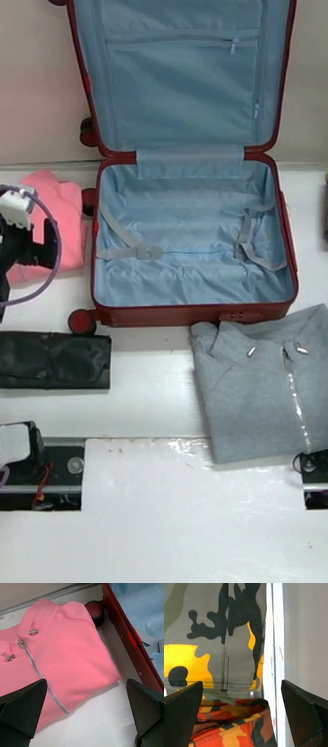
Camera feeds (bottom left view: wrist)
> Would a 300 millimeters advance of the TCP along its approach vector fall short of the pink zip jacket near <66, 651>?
no
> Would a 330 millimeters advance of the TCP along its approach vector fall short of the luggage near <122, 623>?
no
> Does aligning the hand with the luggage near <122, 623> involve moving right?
yes
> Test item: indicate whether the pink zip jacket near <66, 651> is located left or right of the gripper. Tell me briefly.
From the hand's current position, the pink zip jacket near <66, 651> is to the left.
